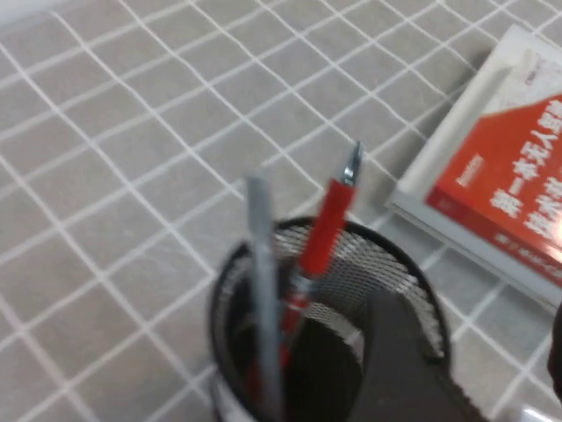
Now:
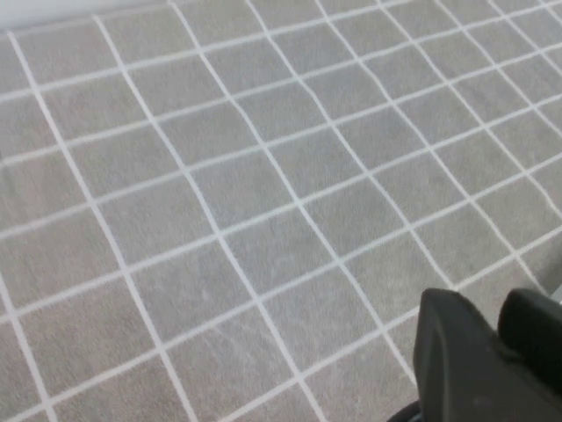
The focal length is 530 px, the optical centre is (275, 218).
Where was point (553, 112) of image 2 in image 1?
[388, 42]
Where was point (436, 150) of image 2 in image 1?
[297, 90]
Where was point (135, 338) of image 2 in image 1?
[78, 273]
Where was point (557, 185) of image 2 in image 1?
[396, 98]
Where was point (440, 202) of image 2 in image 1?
[304, 129]
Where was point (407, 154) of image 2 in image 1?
[274, 97]
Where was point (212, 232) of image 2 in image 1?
[124, 186]
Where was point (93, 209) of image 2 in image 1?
[23, 187]
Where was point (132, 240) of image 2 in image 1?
[60, 204]
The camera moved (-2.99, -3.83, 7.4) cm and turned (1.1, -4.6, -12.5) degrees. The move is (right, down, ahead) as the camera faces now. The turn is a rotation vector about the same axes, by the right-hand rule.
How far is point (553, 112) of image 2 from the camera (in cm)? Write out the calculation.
Same point in image 1: (388, 42)
Lens distortion: small
Corrected for the turn = (388, 42) rotated by (-1.1, 4.6, 12.5) degrees = (468, 83)
Disparity in x = 468 - 553 = -85 px
Pixels from centre = 468 - 275 = 193 px
Depth = (focal length × move right - pixels from centre × move ahead) / disparity = (530 × (-2.99) - 193 × 7.4) / (-85) = (-1584.7 - 1428.2) / (-85) = -3012.9 / (-85) = 35.4 cm
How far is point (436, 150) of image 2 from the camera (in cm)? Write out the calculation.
Same point in image 1: (297, 90)
Lens distortion: small
Corrected for the turn = (297, 90) rotated by (-1.1, 4.6, 12.5) degrees = (366, 112)
Disparity in x = 366 - 436 = -70 px
Pixels from centre = 366 - 275 = 91 px
Depth = (focal length × move right - pixels from centre × move ahead) / disparity = (530 × (-2.99) - 91 × 7.4) / (-70) = (-1584.7 - 673.4) / (-70) = -2258.1 / (-70) = 32.3 cm
